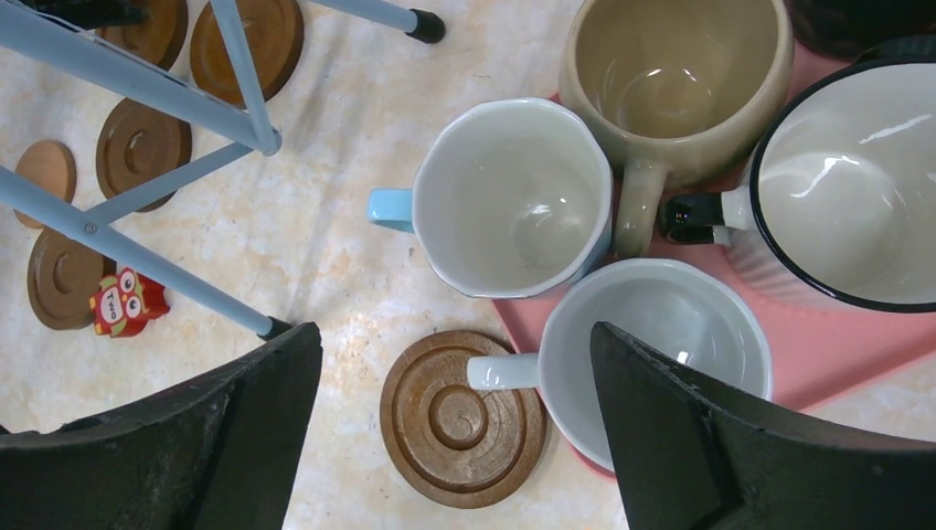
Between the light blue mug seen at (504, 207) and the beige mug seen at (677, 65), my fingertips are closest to the light blue mug.
